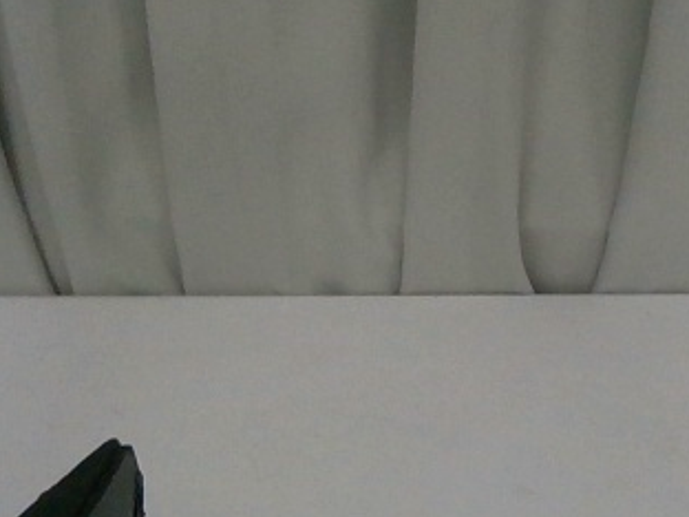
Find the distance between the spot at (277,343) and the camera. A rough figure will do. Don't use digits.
five hundred sixty-eight millimetres
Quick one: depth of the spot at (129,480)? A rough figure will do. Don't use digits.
one hundred four millimetres
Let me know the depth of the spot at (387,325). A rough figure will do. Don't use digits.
five hundred eighty-one millimetres
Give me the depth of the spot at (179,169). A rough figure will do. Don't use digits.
five hundred forty-two millimetres
